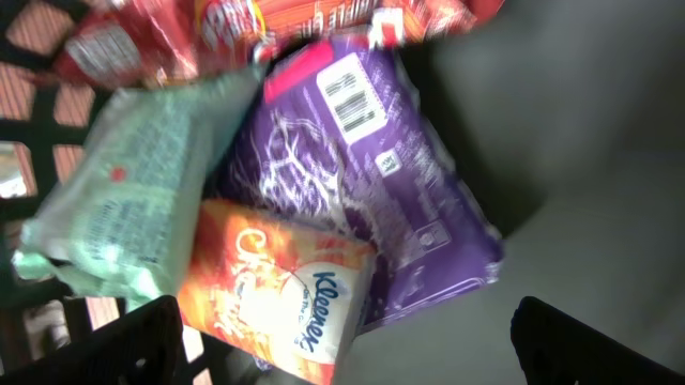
Query: dist the spot at (475, 92) to the spot at (74, 157) in metres?
Result: 0.198 metres or so.
Query: Please report the distance between the lens and the spot at (166, 303). In metres, please.
Result: 0.092 metres, roughly.
Query: Quick one: depth of the spot at (503, 169) in metres?
Result: Maybe 0.181 metres.
Query: Out of the spot at (596, 353) and the spot at (17, 247), which is closer in?
Result: The nearer one is the spot at (596, 353).
Query: So how far away from us is the spot at (475, 92) in this picture in metres?
Result: Around 0.180 metres.
Query: I'd like to know the distance between the spot at (17, 247) and the spot at (596, 353). In metres, please.
Result: About 0.190 metres apart.
Query: Tell me how far into the scene the spot at (74, 157) sits, measured from the camera. In metres, please.
Result: Its depth is about 0.159 metres.
Query: What's the depth to the spot at (645, 160) in metres?
Result: Around 0.165 metres.
